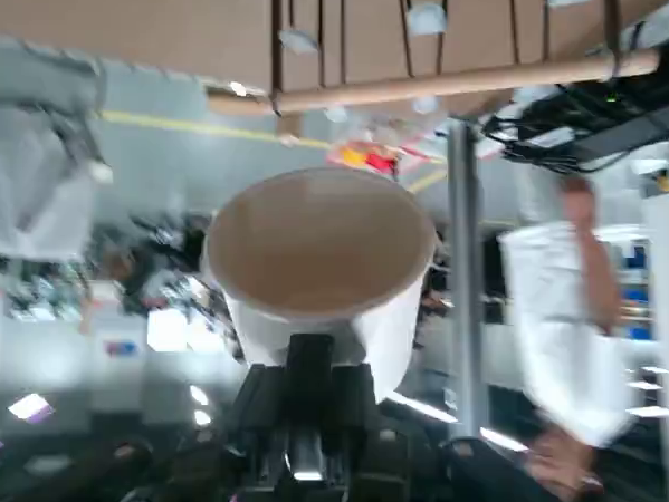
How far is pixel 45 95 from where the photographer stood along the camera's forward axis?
4.428 feet

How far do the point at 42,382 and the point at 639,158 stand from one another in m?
6.394

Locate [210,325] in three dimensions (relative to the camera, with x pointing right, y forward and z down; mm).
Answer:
(-1752, 6126, 1052)

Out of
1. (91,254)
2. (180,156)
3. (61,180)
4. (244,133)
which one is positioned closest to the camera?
(61,180)

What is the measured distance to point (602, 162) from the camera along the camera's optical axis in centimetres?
71.6

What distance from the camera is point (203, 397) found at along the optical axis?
246.28 inches

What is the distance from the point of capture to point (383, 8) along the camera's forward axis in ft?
1.481

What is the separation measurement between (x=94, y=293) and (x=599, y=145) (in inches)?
219.18

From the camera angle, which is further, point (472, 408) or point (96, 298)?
point (96, 298)

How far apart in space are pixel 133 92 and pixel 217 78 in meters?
1.943

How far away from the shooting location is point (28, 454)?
5.305m

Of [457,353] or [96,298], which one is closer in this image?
[457,353]

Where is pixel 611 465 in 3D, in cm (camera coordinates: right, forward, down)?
(345.3, 531.8, 268.4)

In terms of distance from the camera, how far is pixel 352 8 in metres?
0.452

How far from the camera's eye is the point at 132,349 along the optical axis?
18.840 ft

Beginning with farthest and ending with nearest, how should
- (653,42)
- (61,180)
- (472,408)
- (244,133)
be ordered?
(244,133) → (61,180) → (472,408) → (653,42)

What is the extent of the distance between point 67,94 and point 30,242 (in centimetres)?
48.9

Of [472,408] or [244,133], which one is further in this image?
[244,133]

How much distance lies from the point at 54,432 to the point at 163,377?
1.387 m

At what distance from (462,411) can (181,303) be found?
17.870ft

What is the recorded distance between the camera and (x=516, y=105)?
0.659 metres

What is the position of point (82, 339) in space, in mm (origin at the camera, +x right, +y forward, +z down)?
(-3205, 5481, 1129)

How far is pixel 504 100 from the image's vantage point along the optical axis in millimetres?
648
